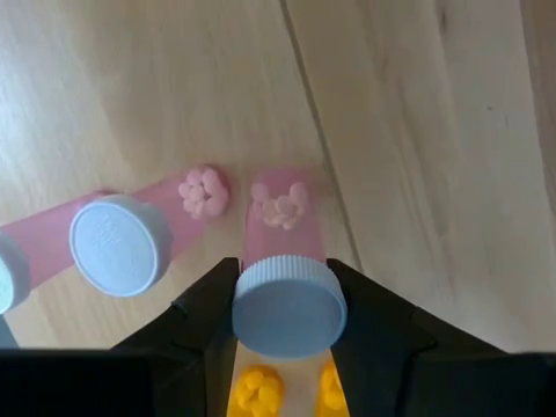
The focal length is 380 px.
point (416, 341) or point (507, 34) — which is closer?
point (416, 341)

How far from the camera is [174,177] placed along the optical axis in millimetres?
149

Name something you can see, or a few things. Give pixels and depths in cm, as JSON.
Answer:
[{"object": "pink bottle", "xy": [284, 261], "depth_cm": 8.3}]

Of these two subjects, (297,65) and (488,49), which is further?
(488,49)

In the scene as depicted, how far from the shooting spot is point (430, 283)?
0.293m

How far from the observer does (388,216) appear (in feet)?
0.932

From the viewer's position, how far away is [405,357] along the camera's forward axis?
6.3 centimetres

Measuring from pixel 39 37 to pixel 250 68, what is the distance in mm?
90

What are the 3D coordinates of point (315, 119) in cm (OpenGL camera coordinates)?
(1.3, 3.1, -13.2)

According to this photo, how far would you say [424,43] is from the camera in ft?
0.808

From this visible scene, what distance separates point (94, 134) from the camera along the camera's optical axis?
152 mm

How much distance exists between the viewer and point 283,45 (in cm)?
12.5

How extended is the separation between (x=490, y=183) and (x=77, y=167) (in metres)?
0.254

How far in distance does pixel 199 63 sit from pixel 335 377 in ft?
0.439

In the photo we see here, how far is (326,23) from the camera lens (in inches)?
10.03

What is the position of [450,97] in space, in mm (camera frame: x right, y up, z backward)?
(112, 72, -253)

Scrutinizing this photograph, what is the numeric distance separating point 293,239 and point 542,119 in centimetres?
22.7

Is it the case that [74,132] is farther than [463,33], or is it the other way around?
[463,33]
